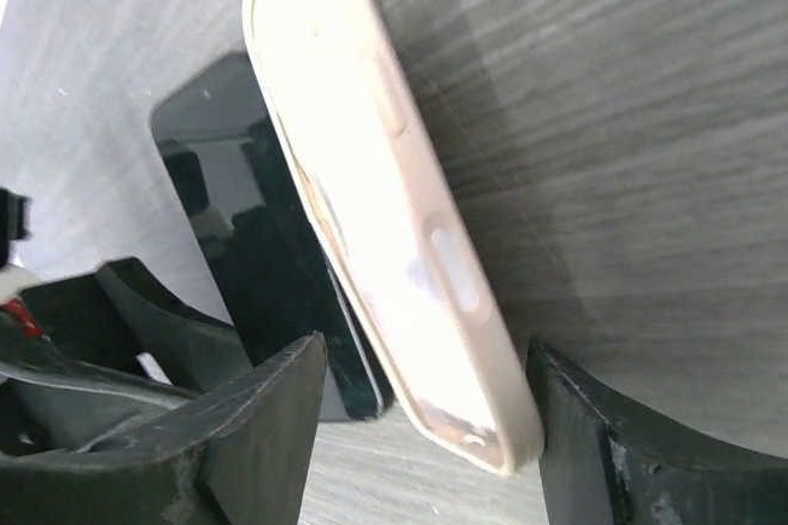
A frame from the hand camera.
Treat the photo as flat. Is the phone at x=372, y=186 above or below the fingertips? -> Above
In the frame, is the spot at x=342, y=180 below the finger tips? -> No
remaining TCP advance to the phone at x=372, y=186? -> About 22 millimetres
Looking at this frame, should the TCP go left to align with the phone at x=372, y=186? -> Yes
